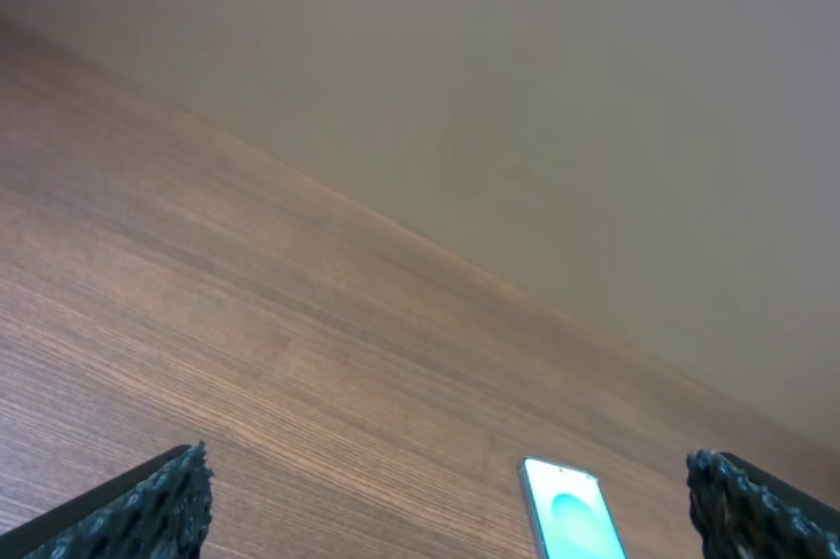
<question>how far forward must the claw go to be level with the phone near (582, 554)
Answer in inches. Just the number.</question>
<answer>6.2</answer>
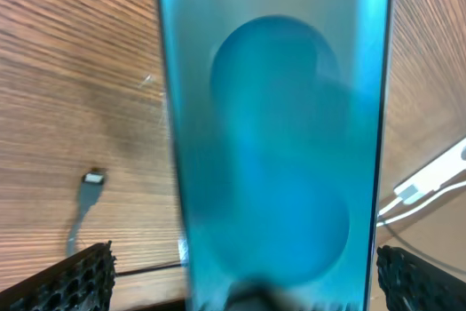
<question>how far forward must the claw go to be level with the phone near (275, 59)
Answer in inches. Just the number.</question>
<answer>0.5</answer>
